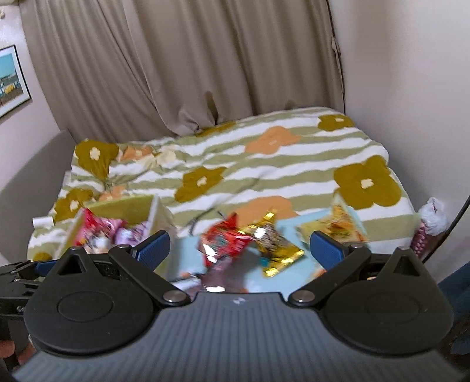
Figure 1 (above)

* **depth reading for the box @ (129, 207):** 48 centimeters.
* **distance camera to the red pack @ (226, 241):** 39 centimeters.
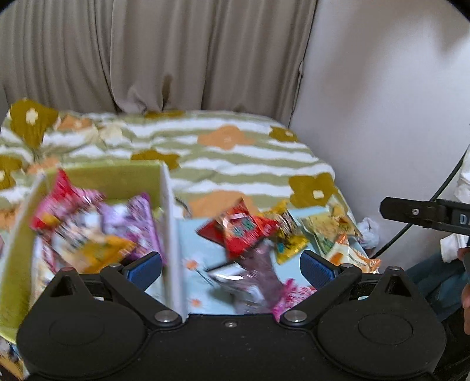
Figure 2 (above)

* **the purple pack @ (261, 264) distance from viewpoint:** 30 centimeters.
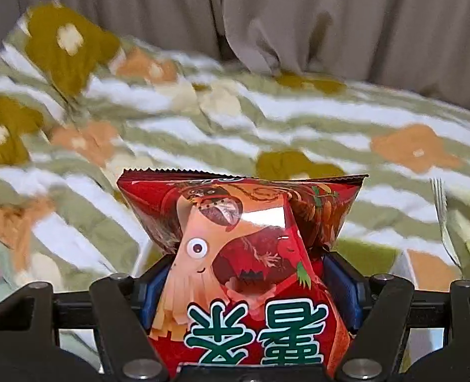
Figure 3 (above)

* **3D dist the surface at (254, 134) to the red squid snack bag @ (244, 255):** 91 centimeters.
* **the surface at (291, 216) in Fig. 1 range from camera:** 72 centimeters.
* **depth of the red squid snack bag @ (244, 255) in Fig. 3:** 11 centimeters.
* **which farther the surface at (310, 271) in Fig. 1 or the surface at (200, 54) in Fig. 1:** The surface at (200, 54) in Fig. 1.
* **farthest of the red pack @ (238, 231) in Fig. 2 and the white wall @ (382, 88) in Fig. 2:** The white wall.
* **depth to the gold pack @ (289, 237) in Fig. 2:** 41 centimeters.
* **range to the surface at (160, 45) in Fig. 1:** 111 centimeters.
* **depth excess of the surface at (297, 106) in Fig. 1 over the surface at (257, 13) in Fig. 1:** 38 centimeters.
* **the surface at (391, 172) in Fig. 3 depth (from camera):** 90 centimeters.
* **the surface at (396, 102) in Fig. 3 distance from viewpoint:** 117 centimeters.
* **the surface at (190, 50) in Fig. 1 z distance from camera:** 116 centimeters.
